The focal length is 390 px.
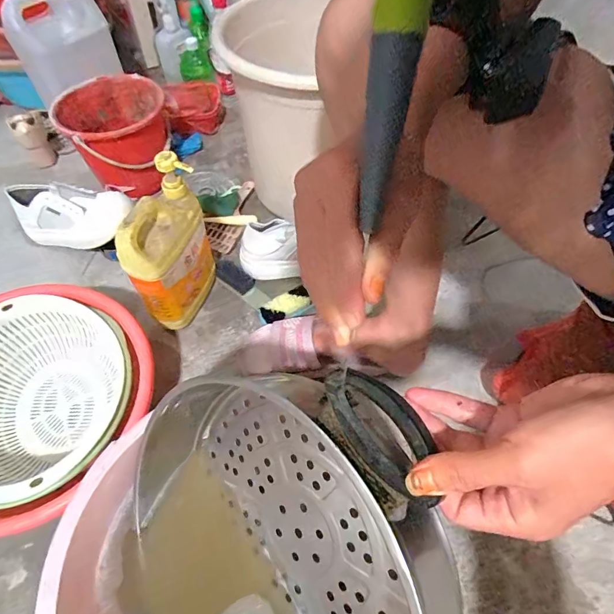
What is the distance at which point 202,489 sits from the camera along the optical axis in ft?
1.472

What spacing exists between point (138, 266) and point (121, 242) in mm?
41

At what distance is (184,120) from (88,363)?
0.623 meters

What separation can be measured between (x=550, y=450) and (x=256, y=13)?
30.08 inches

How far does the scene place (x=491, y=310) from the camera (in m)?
0.699

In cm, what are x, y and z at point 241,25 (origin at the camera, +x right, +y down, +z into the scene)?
(-10.9, -45.1, 66.7)

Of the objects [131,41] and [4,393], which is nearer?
[4,393]

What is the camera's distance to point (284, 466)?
385 millimetres

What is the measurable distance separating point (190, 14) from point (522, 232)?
3.437 ft

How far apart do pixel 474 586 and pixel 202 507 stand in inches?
13.40

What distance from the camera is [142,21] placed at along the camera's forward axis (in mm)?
1013

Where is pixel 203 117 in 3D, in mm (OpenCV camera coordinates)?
(-246, -440, 946)

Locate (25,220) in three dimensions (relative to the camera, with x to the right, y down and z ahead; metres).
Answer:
(-0.517, -0.156, 0.706)

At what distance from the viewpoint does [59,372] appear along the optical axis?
1.846 ft

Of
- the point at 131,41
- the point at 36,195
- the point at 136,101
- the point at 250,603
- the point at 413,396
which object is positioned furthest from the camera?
the point at 131,41

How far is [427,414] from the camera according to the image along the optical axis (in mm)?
247

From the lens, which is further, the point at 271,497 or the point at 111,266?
the point at 111,266

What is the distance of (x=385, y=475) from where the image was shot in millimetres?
238

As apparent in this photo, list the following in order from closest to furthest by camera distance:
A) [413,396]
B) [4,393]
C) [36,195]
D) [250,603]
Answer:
1. [413,396]
2. [250,603]
3. [4,393]
4. [36,195]

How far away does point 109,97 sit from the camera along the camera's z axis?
77.7 cm

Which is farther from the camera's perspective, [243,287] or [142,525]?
[243,287]

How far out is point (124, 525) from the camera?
1.342 feet

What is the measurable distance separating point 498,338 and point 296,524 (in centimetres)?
45.8
